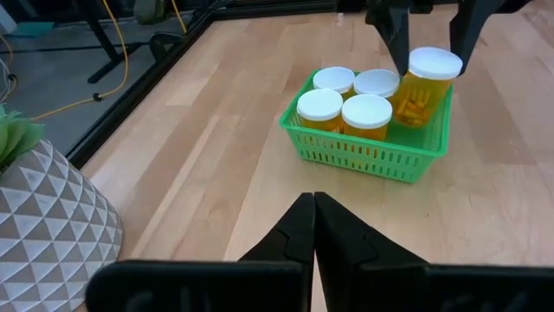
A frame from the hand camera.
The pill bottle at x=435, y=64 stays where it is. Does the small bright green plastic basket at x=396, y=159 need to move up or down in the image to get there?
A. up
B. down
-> A. up
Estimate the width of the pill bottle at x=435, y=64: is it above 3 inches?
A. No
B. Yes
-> A. No
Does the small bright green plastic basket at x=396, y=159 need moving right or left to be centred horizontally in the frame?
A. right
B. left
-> B. left
